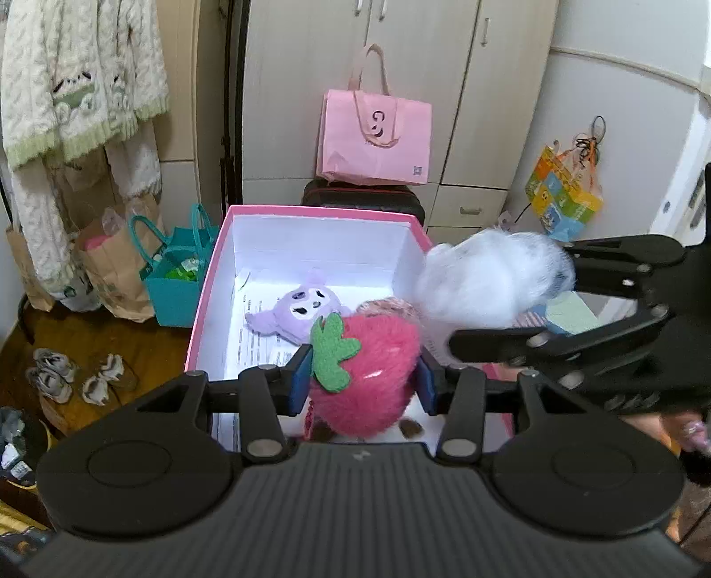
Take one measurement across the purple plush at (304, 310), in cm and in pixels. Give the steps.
True size ≈ 8.2 cm
Edges: (267, 334), (333, 292)
Size in pixels = sqrt((333 - 267)^2 + (334 - 292)^2) = 78 px
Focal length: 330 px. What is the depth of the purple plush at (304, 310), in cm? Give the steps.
Distance from the camera = focal length * true size / size in pixels = 330 * 8.2 / 78 = 34.7 cm
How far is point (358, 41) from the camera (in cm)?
78.0
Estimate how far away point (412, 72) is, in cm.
87.3
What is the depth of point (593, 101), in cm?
76.7
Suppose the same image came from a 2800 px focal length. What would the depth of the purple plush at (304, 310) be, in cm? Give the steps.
Distance from the camera = focal length * true size / size in pixels = 2800 * 8.2 / 78 = 294.4 cm
